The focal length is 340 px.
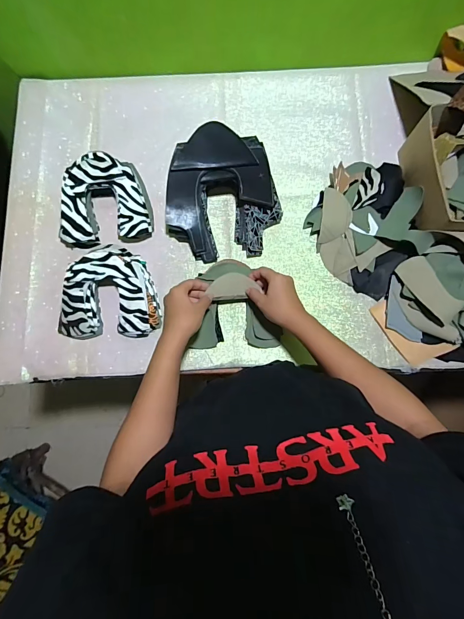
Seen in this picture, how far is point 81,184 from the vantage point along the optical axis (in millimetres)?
594

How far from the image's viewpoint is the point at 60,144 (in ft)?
2.178

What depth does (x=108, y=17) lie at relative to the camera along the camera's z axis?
58.6 centimetres

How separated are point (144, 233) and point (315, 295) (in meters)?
0.331

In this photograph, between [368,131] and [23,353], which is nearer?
[23,353]

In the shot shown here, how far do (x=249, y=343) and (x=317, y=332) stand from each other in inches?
5.88

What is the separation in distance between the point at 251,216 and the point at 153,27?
37.5 cm

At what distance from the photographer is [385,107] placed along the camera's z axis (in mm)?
661

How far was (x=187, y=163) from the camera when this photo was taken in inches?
22.01

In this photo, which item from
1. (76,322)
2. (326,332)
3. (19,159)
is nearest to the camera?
(326,332)

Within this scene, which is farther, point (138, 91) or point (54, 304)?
point (138, 91)

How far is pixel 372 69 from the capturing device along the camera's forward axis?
67.4 centimetres

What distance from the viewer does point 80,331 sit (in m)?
0.587

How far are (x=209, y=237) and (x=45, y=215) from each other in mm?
323

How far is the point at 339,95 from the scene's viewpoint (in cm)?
66.9

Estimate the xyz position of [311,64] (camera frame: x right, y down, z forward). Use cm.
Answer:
(15.9, -48.9, 67.2)

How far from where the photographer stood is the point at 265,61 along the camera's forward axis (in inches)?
25.90

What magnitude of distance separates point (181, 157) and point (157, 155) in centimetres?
13.2

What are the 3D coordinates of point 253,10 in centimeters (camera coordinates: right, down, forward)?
(3.7, -50.7, 57.1)

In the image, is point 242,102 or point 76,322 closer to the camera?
point 76,322

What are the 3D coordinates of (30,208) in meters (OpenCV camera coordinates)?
(-0.385, -0.192, 0.642)

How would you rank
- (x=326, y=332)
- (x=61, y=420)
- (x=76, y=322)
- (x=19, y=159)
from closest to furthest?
1. (x=326, y=332)
2. (x=76, y=322)
3. (x=19, y=159)
4. (x=61, y=420)

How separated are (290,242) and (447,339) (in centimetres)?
31.0
